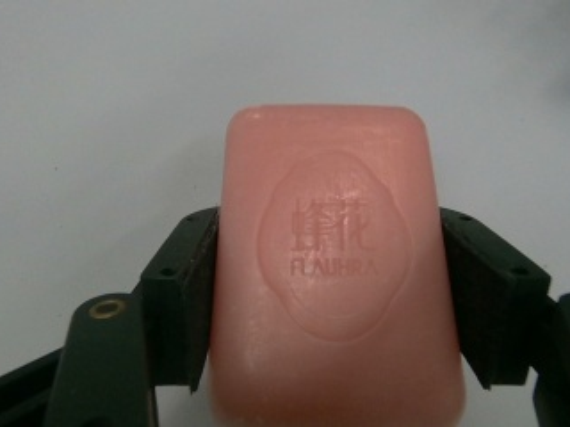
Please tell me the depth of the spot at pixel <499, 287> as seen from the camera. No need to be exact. I'd say 0.07m.
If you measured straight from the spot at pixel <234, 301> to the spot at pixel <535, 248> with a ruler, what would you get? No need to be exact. Approximately 0.11m.
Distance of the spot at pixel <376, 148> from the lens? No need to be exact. The depth is 0.08m.
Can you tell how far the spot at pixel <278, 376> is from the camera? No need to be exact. 0.07m from the camera.
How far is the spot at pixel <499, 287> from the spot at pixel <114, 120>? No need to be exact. 0.14m
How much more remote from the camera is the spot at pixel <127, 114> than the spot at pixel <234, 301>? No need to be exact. 0.07m.
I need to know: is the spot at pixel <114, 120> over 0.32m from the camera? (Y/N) N.
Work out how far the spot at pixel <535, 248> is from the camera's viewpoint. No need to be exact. It's roughly 0.13m from the lens.
